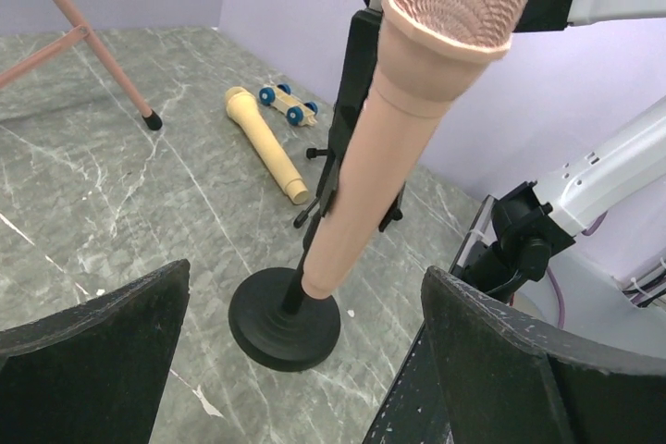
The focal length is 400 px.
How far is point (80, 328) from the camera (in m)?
0.084
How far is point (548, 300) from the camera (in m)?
0.585
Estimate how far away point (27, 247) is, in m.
0.350
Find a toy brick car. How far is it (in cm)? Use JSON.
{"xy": [277, 97], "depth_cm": 69.8}
